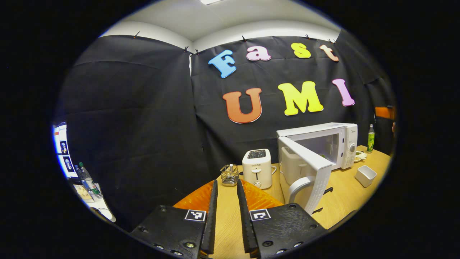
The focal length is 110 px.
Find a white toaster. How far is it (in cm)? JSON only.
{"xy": [256, 168], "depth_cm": 40.8}
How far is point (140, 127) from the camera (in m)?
0.537
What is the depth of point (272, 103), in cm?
79.6
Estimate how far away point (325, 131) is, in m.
0.349
